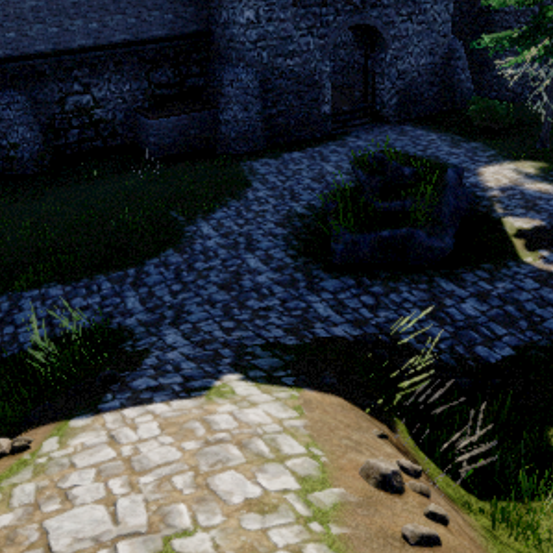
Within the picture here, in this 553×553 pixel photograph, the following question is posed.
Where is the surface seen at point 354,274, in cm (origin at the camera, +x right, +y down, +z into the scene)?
(149, -6, 1194)

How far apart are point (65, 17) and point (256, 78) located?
24.2ft

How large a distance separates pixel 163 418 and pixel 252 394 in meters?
1.12

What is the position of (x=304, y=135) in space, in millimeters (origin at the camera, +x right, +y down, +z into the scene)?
(1015, -5644, 23547)

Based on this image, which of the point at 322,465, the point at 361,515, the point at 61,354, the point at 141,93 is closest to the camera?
the point at 361,515

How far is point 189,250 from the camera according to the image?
46.1ft

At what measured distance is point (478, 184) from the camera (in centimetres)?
1742

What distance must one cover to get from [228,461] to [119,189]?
15.5 meters

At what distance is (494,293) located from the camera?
11609 mm

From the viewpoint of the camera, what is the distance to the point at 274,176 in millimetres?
19038

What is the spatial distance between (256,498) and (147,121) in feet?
66.0

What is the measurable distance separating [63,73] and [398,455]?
2089 cm

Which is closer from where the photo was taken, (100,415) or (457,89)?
(100,415)

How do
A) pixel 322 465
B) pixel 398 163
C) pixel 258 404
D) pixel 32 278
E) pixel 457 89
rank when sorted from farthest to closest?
pixel 457 89, pixel 398 163, pixel 32 278, pixel 258 404, pixel 322 465

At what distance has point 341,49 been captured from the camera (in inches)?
1170

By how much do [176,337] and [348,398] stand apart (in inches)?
133

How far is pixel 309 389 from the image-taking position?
6797 millimetres

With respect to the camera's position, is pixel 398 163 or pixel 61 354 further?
pixel 398 163

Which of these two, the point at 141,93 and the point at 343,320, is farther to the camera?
the point at 141,93

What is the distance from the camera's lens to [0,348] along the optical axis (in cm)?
1074

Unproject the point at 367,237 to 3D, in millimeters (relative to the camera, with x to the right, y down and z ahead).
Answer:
(1827, -832, 12485)

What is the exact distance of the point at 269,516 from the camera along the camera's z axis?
3.95m

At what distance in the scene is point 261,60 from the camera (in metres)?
21.9
